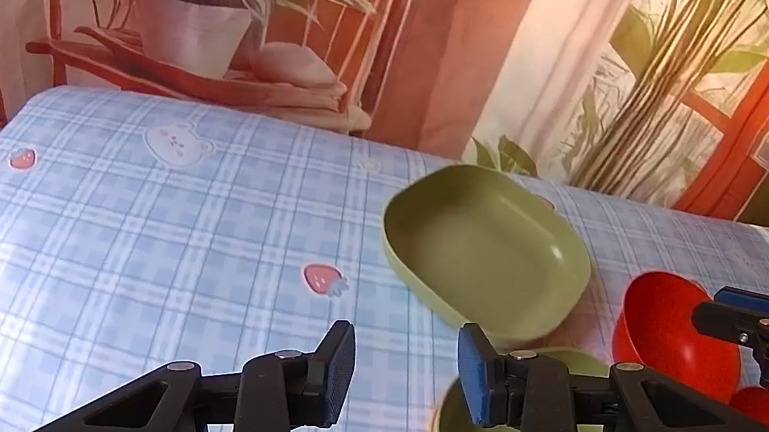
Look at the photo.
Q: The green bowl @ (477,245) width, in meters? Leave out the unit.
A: 0.15
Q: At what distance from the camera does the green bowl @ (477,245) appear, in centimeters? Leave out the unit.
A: 38
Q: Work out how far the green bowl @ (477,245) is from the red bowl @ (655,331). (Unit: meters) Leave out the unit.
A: 0.16
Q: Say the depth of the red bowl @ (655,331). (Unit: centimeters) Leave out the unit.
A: 35
